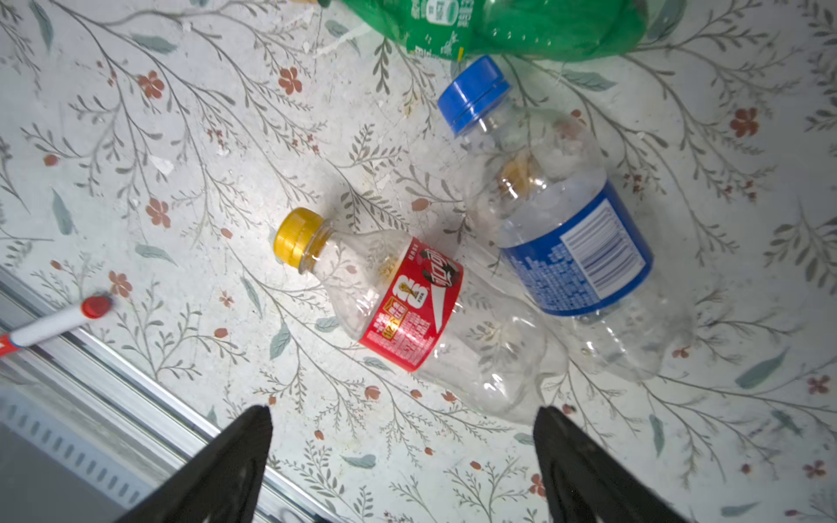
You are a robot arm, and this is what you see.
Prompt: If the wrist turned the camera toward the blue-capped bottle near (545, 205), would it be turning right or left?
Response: Right.

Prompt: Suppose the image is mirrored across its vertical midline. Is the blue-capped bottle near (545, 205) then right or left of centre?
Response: Left.

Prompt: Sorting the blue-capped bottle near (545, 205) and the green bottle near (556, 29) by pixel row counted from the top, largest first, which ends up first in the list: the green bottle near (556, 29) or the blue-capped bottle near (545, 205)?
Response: The blue-capped bottle.

